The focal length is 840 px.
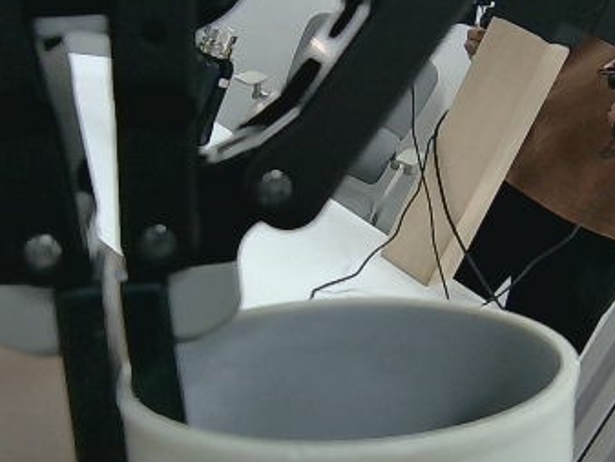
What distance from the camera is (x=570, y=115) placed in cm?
150.5

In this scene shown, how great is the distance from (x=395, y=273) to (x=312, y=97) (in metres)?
1.130

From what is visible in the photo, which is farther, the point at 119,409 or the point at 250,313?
the point at 250,313

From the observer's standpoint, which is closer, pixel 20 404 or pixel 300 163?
pixel 300 163

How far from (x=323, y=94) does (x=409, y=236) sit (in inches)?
44.84

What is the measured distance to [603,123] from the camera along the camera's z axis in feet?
4.853

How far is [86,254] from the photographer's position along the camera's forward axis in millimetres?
137

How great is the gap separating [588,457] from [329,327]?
39.9 centimetres

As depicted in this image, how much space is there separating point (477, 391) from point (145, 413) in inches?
2.68

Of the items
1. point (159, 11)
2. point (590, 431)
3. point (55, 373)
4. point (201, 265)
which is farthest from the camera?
point (55, 373)

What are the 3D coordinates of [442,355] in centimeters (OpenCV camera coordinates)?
(2.7, 2.5, 16.8)

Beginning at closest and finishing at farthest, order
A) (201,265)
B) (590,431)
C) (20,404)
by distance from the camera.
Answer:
(201,265), (590,431), (20,404)

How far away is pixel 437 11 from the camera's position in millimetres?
138

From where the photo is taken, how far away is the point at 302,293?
108.0 cm

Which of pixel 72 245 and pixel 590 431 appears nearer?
pixel 72 245

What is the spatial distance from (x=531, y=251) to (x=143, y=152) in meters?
1.526

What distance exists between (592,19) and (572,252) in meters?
0.585

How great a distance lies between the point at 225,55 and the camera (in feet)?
3.954

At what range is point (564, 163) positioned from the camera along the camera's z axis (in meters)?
1.520

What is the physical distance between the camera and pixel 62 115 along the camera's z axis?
134 millimetres

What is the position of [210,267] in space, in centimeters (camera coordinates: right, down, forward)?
(-1.7, 0.6, 14.6)

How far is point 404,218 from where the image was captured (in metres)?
1.268

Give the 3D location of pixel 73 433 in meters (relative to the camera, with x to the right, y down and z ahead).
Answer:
(-0.039, 0.034, 0.145)
